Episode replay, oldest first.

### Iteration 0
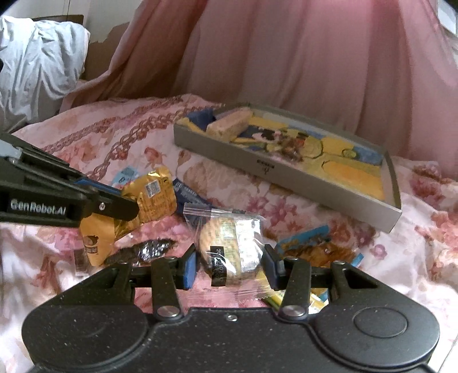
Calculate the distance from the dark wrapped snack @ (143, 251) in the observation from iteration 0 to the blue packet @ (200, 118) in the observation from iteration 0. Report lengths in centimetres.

~26.1 centimetres


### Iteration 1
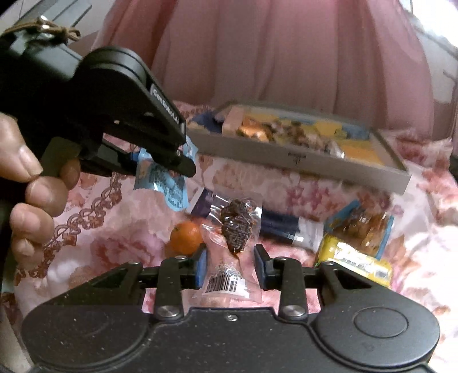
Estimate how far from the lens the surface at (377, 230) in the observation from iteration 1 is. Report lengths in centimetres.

~22.6 centimetres

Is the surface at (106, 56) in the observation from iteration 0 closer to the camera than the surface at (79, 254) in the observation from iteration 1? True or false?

false

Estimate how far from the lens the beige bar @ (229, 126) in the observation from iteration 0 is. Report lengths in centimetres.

~32.7 centimetres

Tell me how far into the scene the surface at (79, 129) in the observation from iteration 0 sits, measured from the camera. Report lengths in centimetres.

~39.8 centimetres

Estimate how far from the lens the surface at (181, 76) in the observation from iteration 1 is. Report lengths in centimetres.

~55.6 centimetres

